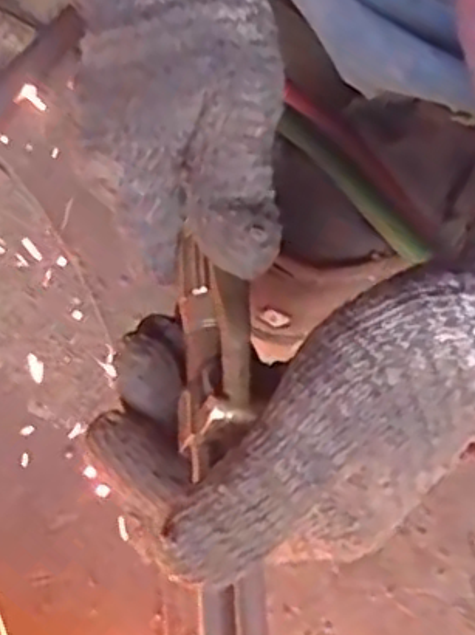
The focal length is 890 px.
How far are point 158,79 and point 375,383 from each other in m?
0.136

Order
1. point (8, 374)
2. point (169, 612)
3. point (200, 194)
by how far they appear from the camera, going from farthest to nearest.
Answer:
point (8, 374) → point (169, 612) → point (200, 194)

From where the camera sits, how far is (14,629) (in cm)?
40.7

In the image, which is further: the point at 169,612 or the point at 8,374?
the point at 8,374

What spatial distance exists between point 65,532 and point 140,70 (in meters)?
0.230

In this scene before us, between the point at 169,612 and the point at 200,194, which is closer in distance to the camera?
the point at 200,194

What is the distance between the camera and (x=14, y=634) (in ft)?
1.332

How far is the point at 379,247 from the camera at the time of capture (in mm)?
471

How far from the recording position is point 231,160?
314 mm

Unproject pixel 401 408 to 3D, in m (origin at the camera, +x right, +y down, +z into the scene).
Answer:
(0.046, 0.026, 0.264)

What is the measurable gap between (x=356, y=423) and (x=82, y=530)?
219 millimetres

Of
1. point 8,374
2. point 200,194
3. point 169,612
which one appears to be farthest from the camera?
point 8,374

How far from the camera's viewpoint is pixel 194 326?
32.1cm

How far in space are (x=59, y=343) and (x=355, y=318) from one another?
248 mm

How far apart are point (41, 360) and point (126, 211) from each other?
16.9 centimetres

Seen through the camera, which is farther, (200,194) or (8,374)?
(8,374)

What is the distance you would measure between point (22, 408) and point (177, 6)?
0.750 ft

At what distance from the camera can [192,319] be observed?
322mm

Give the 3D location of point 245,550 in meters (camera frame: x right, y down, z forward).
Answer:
(0.002, 0.069, 0.264)

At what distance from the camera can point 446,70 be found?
1.208 ft

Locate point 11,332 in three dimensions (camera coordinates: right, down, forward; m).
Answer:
(-0.125, 0.008, 0.481)

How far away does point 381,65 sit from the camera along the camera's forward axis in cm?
34.5

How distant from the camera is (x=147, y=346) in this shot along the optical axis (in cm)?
32.5
